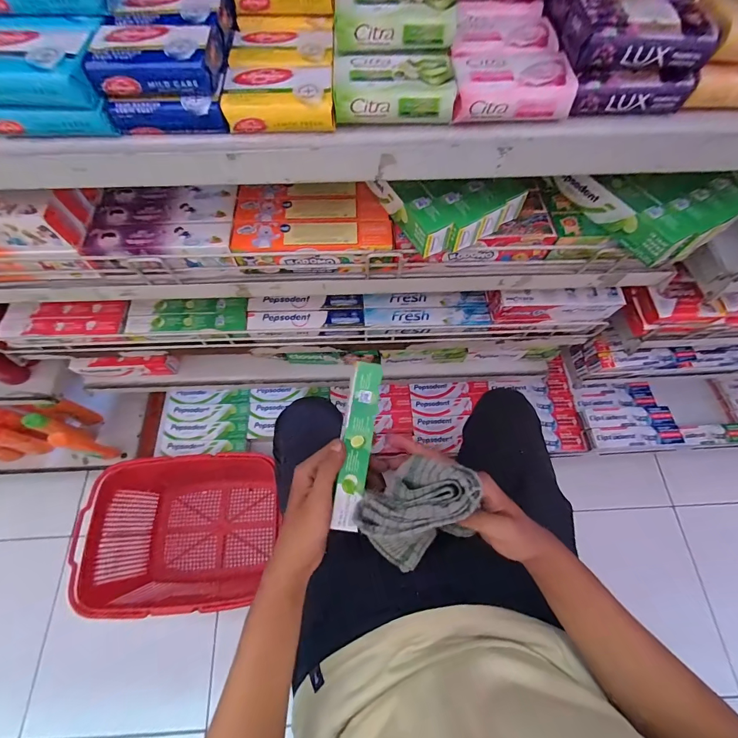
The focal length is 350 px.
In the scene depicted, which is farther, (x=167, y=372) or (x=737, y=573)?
(x=737, y=573)

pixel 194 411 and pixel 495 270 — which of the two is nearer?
pixel 495 270

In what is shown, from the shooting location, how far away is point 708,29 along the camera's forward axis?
0.718 ft

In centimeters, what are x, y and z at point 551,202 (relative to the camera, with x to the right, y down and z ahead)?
(19.4, -17.7, 37.4)

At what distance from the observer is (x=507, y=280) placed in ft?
1.317

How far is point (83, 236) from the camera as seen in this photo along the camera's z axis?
1.154 ft

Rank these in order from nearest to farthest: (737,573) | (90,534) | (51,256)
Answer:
(51,256) → (90,534) → (737,573)

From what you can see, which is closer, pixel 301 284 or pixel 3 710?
pixel 301 284

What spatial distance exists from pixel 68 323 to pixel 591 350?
824mm

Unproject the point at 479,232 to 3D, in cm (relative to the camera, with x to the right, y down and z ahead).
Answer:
(10.5, -13.0, 33.5)

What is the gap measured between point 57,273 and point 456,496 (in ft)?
1.484

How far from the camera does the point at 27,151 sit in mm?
256

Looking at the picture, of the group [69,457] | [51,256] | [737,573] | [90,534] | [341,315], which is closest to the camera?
[51,256]

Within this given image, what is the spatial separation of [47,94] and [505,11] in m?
0.329

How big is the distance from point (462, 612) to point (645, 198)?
0.444 metres

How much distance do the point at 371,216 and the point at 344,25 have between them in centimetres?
14.8

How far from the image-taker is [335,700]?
0.345m

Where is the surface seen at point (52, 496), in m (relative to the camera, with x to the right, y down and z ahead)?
(-1.112, 0.448, 1.237)

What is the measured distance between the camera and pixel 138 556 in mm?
832

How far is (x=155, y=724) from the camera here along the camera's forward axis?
2.630 ft

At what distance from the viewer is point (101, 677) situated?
0.818 meters

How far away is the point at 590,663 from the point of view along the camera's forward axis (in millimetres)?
340

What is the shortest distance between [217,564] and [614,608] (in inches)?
33.90
